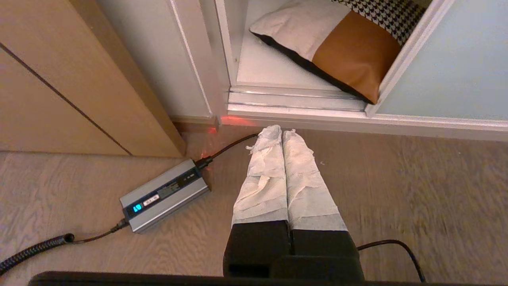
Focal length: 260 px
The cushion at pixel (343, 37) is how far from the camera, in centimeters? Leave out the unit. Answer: 67.1
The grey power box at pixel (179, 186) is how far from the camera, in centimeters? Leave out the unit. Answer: 67.2
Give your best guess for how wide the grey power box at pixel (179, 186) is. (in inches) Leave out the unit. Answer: 4.0
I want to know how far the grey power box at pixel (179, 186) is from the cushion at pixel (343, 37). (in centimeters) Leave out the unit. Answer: 57.9
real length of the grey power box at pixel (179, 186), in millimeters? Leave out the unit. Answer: 213
